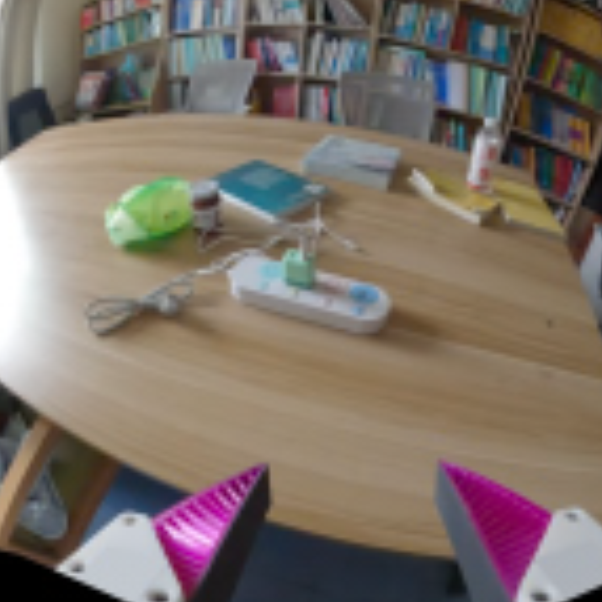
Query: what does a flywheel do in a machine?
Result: it stores rotational energy and helps keep the machine's speed steady.
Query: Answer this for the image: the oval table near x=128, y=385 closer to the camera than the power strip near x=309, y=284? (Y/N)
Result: Y.
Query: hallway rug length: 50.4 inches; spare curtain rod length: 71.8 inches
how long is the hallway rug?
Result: the hallway rug is 50.4 inches long.
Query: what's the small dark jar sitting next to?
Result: it's right next to the bright green see-through item.
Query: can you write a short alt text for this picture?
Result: a robot gripper faces a wooden table with assorted items on it, in a room lined with bookshelves.
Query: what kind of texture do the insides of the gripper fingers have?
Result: ridged, with parallel lines
